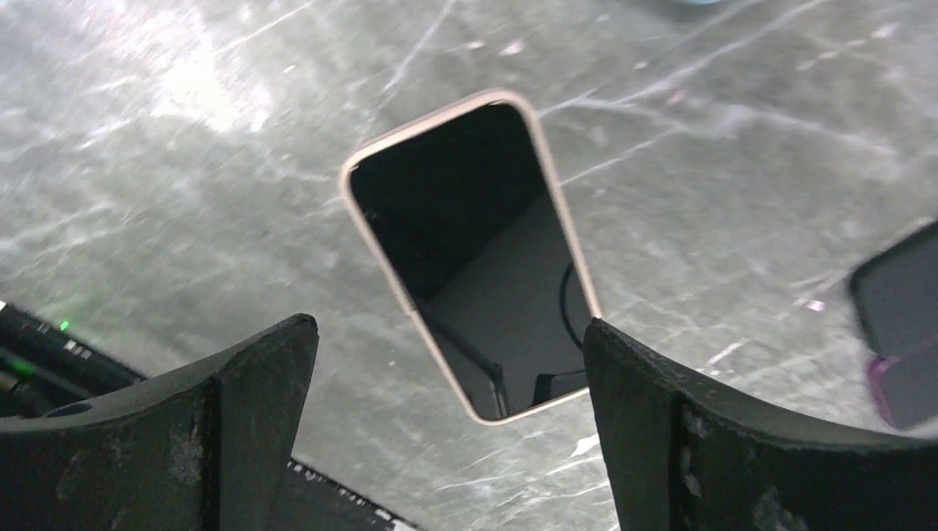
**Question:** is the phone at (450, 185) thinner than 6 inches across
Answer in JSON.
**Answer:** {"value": true}

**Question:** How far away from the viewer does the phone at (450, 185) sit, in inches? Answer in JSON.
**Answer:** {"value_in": 7.4}

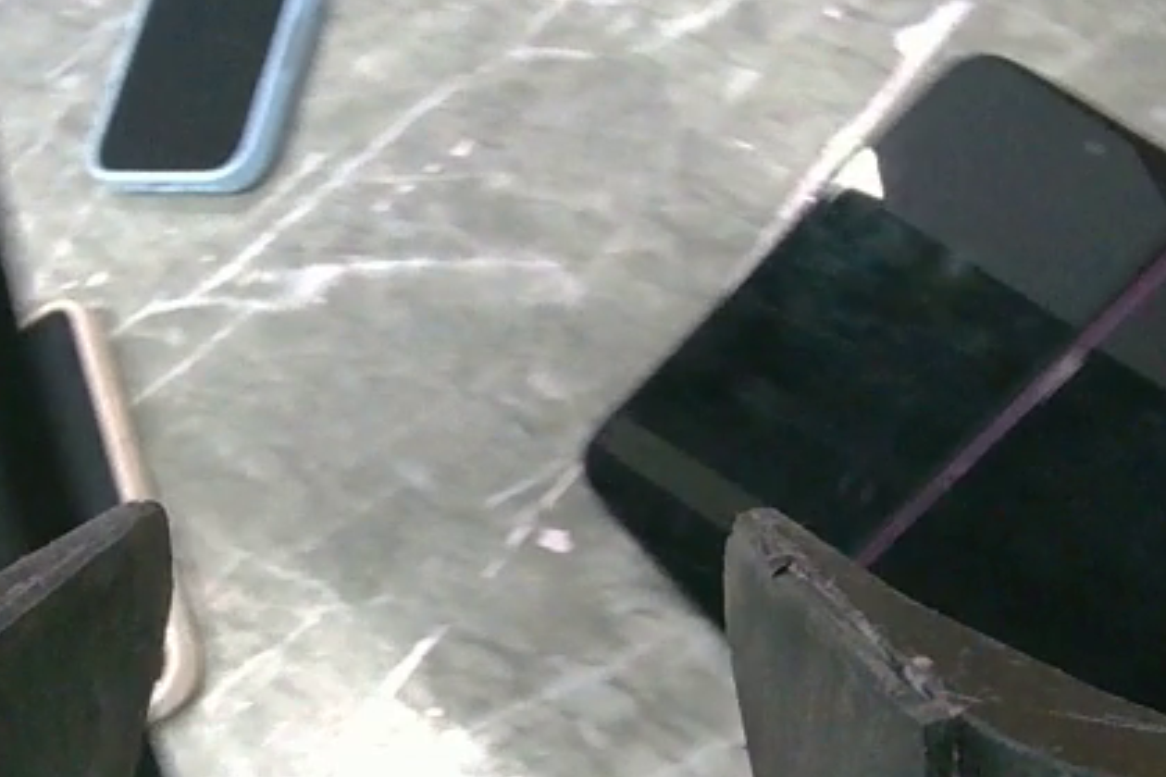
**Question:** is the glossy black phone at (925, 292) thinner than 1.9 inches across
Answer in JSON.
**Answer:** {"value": false}

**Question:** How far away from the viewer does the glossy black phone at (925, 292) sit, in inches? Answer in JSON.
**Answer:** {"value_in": 11.2}

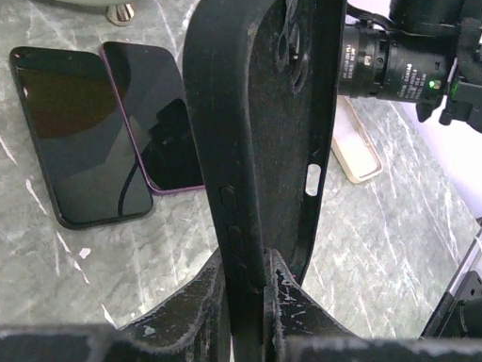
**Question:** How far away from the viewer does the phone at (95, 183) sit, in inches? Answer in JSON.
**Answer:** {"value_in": 11.7}

